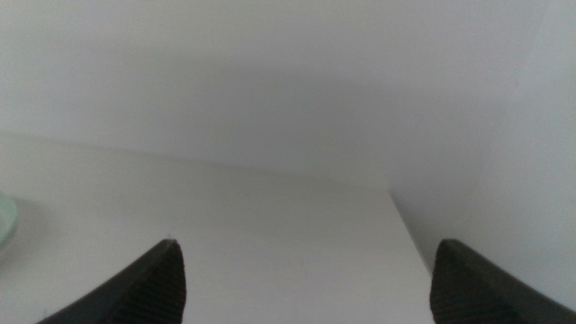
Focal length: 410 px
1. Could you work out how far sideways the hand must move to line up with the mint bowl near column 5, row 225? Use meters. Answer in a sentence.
Centering the tool tip on the mint bowl near column 5, row 225 calls for a sideways translation of 0.288 m left.
